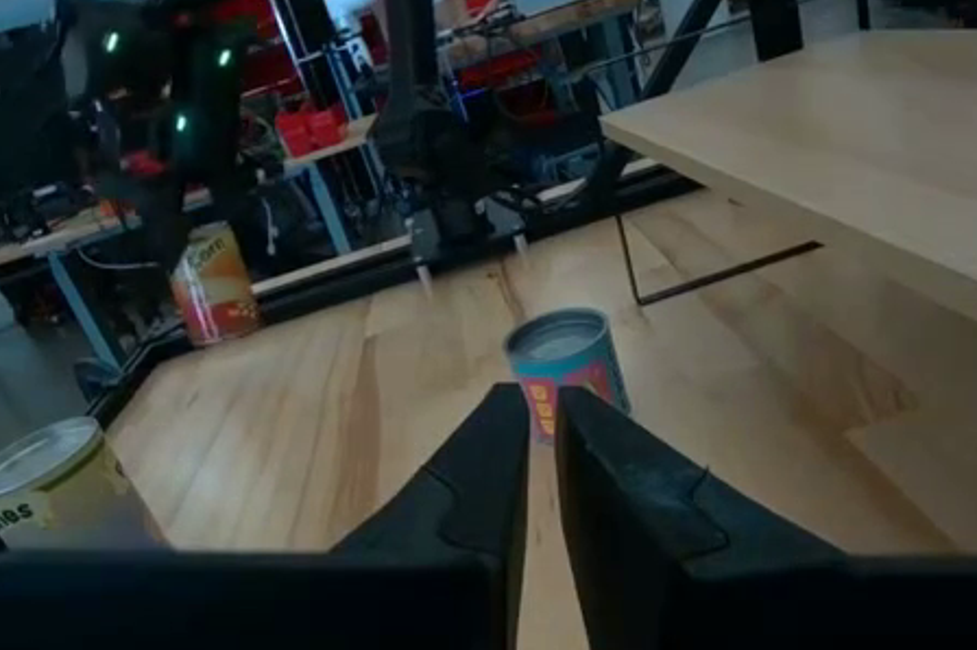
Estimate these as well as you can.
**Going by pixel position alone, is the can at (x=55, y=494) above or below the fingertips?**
below

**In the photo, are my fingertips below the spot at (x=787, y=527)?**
no

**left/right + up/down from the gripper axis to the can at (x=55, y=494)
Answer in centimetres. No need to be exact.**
left 24, down 16

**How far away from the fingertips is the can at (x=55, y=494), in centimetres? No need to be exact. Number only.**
36

